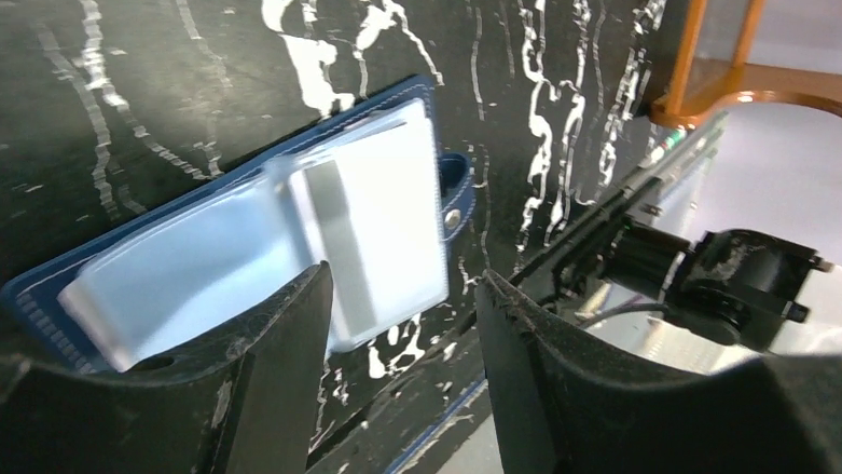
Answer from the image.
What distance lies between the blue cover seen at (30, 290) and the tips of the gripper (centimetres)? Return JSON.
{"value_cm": 10.1}
